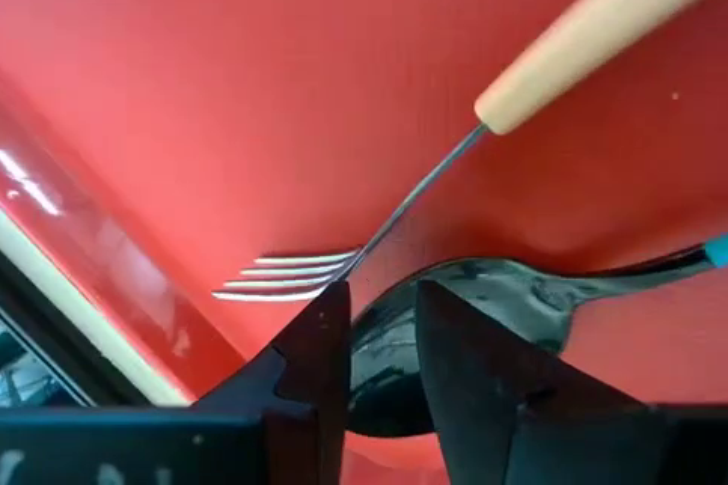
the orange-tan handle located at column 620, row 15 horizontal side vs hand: right
